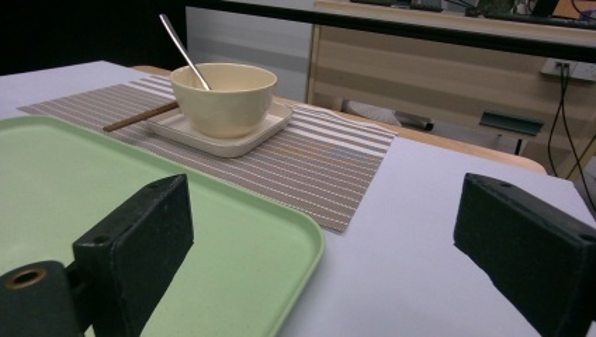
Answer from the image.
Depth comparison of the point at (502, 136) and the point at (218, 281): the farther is the point at (502, 136).
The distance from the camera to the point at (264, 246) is 8.6 inches.
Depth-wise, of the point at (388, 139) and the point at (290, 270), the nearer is the point at (290, 270).
